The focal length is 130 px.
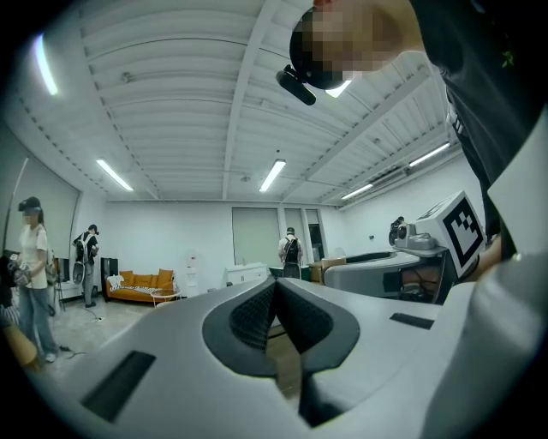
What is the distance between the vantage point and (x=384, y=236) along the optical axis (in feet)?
15.194

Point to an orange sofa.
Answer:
(140, 283)

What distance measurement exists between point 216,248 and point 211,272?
2.500 ft

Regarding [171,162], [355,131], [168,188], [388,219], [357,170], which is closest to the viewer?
[355,131]

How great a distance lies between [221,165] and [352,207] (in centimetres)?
601.9

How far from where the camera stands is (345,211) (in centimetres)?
625.5

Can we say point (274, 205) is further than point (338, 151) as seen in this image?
Yes

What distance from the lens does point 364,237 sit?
17.902ft

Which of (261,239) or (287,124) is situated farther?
(261,239)

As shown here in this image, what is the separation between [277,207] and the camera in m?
5.121

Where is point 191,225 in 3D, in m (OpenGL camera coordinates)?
(-2.667, -0.245, -3.686)

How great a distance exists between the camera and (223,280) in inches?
143.14

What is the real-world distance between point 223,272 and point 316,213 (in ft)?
15.455

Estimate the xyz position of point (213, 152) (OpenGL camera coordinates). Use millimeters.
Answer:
(-1251, 1340, -2311)

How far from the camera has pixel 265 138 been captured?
7.192 ft

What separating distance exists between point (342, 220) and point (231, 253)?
18.260ft

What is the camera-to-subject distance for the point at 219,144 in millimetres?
2148

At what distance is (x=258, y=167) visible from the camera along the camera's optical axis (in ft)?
10.075
